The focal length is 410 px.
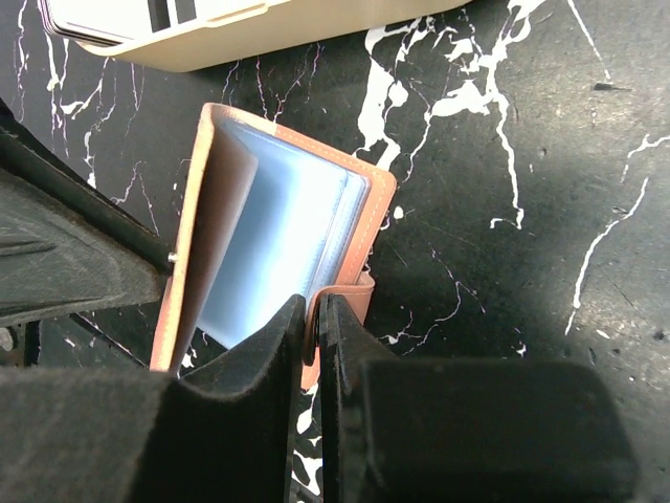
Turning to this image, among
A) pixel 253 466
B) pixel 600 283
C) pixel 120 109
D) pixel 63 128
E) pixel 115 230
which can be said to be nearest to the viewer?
pixel 253 466

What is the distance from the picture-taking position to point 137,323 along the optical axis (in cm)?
24.4

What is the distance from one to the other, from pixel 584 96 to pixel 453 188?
4.7 centimetres

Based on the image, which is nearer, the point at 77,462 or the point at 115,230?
the point at 77,462

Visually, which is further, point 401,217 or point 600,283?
point 401,217

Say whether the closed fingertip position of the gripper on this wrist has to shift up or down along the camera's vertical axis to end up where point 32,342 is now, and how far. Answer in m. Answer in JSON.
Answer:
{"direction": "down", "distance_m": 0.049}

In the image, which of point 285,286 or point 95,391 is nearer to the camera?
point 95,391

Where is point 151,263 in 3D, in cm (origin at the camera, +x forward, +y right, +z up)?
(15.6, -7.0, -0.3)

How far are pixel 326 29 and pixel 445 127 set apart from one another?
5.3 cm

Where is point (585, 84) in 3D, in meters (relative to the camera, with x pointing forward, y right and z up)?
(0.124, 0.076, 0.052)

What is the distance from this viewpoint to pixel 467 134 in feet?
0.47

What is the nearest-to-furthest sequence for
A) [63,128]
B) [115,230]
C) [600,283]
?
1. [600,283]
2. [115,230]
3. [63,128]

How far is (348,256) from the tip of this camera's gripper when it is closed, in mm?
23

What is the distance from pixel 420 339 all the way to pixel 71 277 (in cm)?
12.7

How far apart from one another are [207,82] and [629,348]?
0.650 ft

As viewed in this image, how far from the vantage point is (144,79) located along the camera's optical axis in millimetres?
208

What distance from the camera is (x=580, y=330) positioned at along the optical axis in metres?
0.14

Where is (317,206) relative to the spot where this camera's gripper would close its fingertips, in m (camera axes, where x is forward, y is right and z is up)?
(0.009, 0.001, 0.035)

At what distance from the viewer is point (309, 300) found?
16.5 cm

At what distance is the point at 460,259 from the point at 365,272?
38mm

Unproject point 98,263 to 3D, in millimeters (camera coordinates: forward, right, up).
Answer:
(137, -79, -3)

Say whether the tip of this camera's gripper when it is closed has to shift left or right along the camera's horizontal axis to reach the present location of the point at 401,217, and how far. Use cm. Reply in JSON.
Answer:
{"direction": "right", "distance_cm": 3.3}

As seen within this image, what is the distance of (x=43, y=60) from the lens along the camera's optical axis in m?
0.24

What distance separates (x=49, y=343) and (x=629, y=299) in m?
0.36

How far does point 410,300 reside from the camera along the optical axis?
16.2 centimetres

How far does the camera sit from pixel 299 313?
0.13m

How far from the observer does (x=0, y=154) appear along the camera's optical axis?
13.7cm
